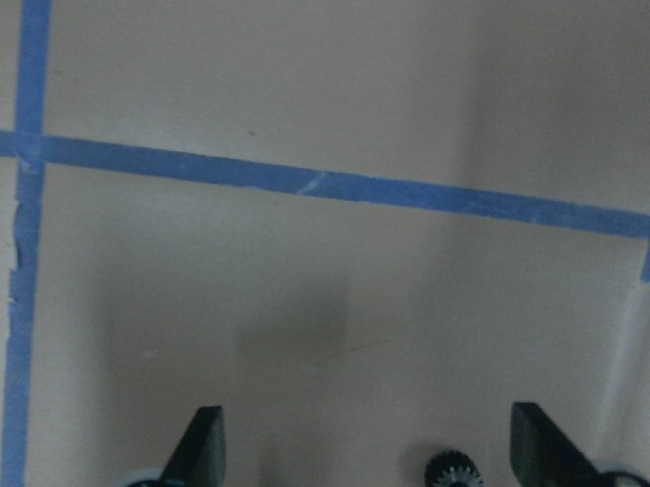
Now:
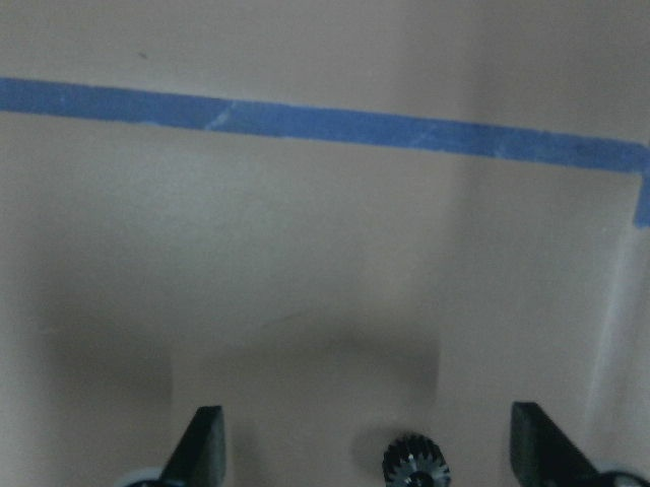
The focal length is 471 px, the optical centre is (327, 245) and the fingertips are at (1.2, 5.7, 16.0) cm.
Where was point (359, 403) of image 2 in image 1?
[407, 423]
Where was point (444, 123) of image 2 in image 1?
[490, 194]
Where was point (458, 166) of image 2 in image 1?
[501, 229]
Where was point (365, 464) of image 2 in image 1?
[410, 474]
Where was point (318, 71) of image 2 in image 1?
[391, 151]
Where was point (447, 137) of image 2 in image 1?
[492, 205]
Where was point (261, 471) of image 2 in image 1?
[321, 478]
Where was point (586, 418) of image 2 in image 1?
[597, 440]
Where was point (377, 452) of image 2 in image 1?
[420, 465]
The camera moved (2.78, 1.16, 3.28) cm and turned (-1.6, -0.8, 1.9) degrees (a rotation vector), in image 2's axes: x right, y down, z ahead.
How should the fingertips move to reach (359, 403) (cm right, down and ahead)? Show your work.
In image 1: (407, 423)
Lens distortion: small
Without the rotation = (407, 423) rotated by (1.6, 0.8, -1.9) degrees = (419, 406)
Parallax in x = 419 − 359 = 60 px
Pixels from centre = 419 − 327 = 92 px
Depth = (focal length × move right − pixels from centre × move ahead) ÷ parallax = (471 × 2.78 − 92 × 3.28) ÷ 60 = (1309.38 − 301.76) ÷ 60 = 1007.62 ÷ 60 = 16.8 cm
Right of the camera = (x − centre x) × depth ÷ focal length = (359 − 327) × 16.8 ÷ 471 = 1.1 cm
Down from the camera = (y − centre y) × depth ÷ focal length = (403 − 245) × 16.8 ÷ 471 = 5.6 cm
From the fingertips = (right, down, depth) − fingertips = (1.1, 5.6, 16.8) − (1.2, 5.7, 16.0) = (-0.1, -0.1, 0.8) cm
Would the fingertips close on that exact spot? maybe
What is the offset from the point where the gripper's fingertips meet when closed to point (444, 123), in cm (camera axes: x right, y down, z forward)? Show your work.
In image 1: (490, 194)
Lens distortion: small
Without the rotation = (490, 194) rotated by (1.6, 0.8, -1.9) degrees = (496, 175)
Parallax in x = 496 − 444 = 52 px
Pixels from centre = 496 − 327 = 169 px
Depth = (focal length × move right − pixels from centre × move ahead) ÷ parallax = (471 × 2.78 − 169 × 3.28) ÷ 52 = (1309.38 − 554.32) ÷ 52 = 755.06 ÷ 52 = 14.5 cm
Right of the camera = (x − centre x) × depth ÷ focal length = (444 − 327) × 14.5 ÷ 471 = 3.6 cm
Down from the camera = (y − centre y) × depth ÷ focal length = (123 − 245) × 14.5 ÷ 471 = -3.8 cm
From the fingertips = (right, down, depth) − fingertips = (3.6, -3.8, 14.5) − (1.2, 5.7, 16.0) = (2.4, -9.5, -1.5) cm
Would the fingertips close on that exact spot? no
